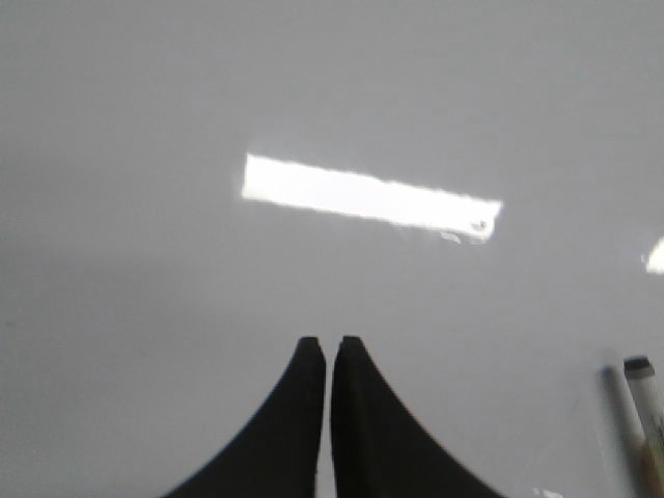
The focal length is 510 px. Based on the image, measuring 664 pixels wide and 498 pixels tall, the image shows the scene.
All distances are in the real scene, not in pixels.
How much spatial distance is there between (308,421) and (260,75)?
0.24 metres

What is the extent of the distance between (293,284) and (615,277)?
207 millimetres

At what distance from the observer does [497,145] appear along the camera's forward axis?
0.32m

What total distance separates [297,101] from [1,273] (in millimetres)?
170

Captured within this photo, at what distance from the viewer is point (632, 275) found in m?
0.33

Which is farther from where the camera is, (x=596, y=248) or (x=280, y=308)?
(x=596, y=248)

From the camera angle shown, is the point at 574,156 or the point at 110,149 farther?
the point at 574,156

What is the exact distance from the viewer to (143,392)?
0.23m

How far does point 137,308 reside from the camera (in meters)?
0.24

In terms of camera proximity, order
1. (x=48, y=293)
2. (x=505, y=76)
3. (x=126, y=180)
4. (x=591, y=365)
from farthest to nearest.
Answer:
(x=505, y=76) > (x=591, y=365) > (x=126, y=180) > (x=48, y=293)

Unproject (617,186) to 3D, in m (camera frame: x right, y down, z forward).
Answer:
(0.188, -0.028, 0.340)

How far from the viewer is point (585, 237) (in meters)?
0.32

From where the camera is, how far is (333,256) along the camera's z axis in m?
0.28

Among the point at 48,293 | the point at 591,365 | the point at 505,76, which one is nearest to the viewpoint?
the point at 48,293

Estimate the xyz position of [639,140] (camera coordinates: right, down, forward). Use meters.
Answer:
(0.210, -0.060, 0.354)

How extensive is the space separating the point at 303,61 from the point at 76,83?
0.398ft

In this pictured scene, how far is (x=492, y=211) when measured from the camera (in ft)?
1.01

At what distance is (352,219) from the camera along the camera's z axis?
0.28m

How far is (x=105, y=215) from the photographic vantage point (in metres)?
0.25

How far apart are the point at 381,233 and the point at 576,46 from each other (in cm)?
20.2

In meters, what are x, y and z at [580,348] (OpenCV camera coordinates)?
(0.146, 0.071, 0.305)

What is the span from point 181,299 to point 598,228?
25.8 centimetres

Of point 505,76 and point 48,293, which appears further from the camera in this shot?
point 505,76
